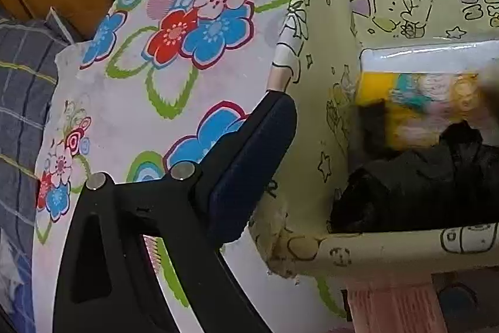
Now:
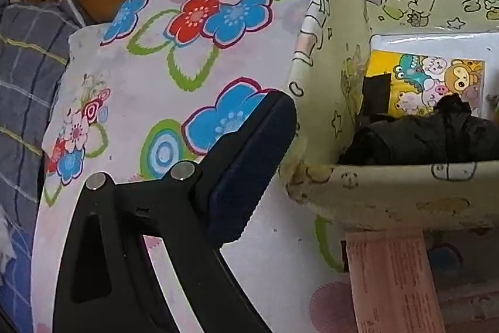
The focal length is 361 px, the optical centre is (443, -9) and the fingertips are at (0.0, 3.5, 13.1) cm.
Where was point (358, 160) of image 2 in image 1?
[355, 209]
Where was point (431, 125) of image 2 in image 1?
[437, 160]
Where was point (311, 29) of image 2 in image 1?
[285, 60]
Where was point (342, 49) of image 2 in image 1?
[326, 74]
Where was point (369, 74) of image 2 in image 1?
[360, 101]
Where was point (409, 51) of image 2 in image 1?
[405, 69]
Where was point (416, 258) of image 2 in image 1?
[426, 308]
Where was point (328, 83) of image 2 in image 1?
[312, 118]
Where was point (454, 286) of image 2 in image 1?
[470, 330]
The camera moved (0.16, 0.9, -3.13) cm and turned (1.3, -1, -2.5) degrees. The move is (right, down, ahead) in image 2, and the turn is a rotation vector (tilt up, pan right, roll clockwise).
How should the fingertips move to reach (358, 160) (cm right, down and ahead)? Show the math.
Match in image 1: (355, 209)
Lens distortion: too large to triangulate
Depth by eye ≈ 15.7 cm
Right of the camera ≈ -4.1 cm
Down from the camera ≈ 8.1 cm
From the fingertips = (right, down, depth) - fingertips = (-4.1, 8.1, 15.7) - (0.0, 3.5, 13.1) = (-4.1, 4.6, 2.6) cm
Would closing now pinch that exact spot? no
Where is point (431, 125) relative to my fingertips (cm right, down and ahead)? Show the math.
Match in image 1: (437, 160)
Lens distortion: too large to triangulate
Depth by eye ≈ 16.9 cm
Right of the camera ≈ -0.6 cm
Down from the camera ≈ 6.6 cm
From the fingertips = (right, down, depth) - fingertips = (-0.6, 6.6, 16.9) - (0.0, 3.5, 13.1) = (-0.6, 3.1, 3.8) cm
Would closing now pinch that exact spot? no
